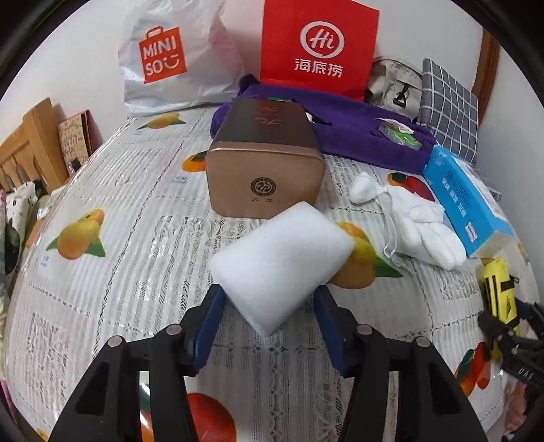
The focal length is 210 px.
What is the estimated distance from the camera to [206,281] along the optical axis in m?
0.131

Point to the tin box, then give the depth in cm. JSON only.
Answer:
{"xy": [265, 170], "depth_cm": 13.3}

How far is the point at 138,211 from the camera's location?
164 mm

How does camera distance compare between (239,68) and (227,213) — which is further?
(239,68)

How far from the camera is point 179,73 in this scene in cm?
24.1

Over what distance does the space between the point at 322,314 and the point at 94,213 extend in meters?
0.225

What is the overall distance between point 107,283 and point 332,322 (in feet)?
0.502

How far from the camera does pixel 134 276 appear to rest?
12.6 centimetres

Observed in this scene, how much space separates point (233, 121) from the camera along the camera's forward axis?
0.149 meters

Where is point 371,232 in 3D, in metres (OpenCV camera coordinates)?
(0.092, -0.004, 0.171)

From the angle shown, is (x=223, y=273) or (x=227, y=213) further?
(x=227, y=213)

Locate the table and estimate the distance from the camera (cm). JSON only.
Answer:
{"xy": [112, 272], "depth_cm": 12.6}

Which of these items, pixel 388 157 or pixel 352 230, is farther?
pixel 388 157

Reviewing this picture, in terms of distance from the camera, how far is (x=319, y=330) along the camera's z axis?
0.117 m

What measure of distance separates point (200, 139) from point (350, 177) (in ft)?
0.637

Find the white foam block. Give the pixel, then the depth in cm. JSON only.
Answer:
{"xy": [282, 264], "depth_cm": 11.5}

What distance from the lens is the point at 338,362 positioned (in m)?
0.067

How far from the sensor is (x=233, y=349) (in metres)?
0.107

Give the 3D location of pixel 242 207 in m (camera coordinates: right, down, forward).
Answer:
(-0.020, -0.022, 0.160)

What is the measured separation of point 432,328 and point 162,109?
1.630 ft
